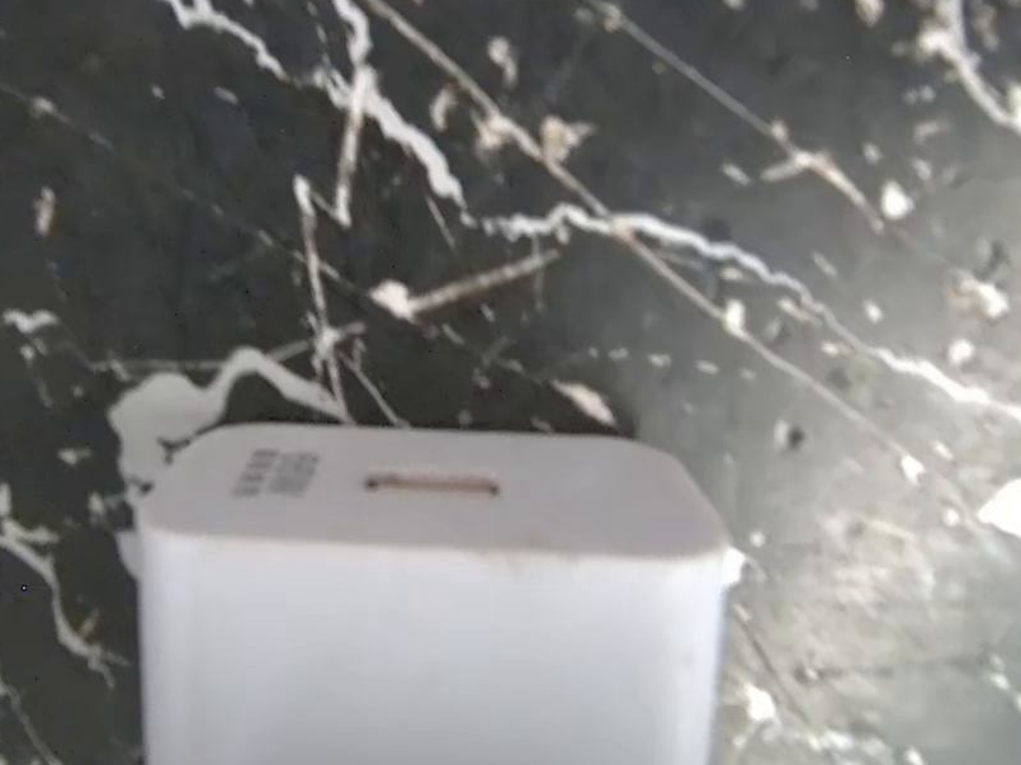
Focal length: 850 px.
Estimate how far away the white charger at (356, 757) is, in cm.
7.0
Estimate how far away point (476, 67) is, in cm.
8.8
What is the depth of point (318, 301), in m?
0.093
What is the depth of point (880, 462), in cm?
9.2
